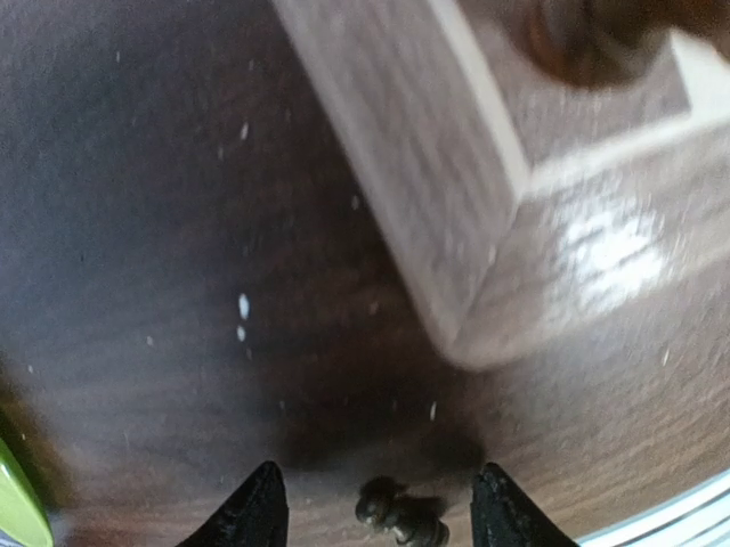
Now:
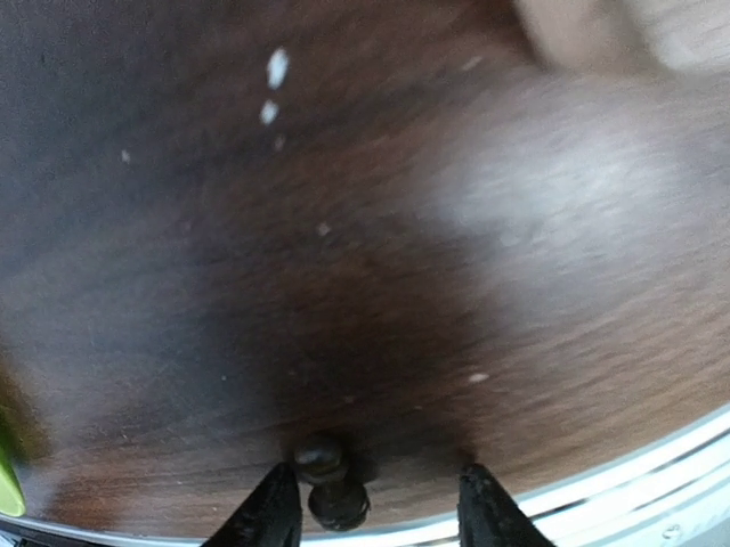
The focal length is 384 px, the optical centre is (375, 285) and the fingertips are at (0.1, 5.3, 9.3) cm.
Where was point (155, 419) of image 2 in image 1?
[173, 497]
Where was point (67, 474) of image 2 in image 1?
[95, 525]
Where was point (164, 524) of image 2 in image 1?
out of view
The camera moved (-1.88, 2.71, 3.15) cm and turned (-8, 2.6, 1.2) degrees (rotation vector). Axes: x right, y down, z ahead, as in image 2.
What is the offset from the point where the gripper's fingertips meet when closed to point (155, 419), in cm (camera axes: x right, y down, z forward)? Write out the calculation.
In image 1: (173, 497)
Lens distortion: too large to triangulate
Depth ~ 8.8 cm
Right of the camera ~ -5.9 cm
Down from the camera ~ 3.7 cm
Offset = (right, down, depth) - fingertips = (-5.9, 3.7, 8.8) - (0.1, 5.3, 9.3) = (-6.0, -1.6, -0.5) cm
Between the fingers? no
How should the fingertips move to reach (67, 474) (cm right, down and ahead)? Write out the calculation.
In image 1: (95, 525)
Lens distortion: too large to triangulate
Depth ~ 11.1 cm
Right of the camera ~ -12.8 cm
Down from the camera ~ 7.9 cm
Offset = (right, down, depth) - fingertips = (-12.8, 7.9, 11.1) - (0.1, 5.3, 9.3) = (-12.9, 2.6, 1.8) cm
Between the fingers? no
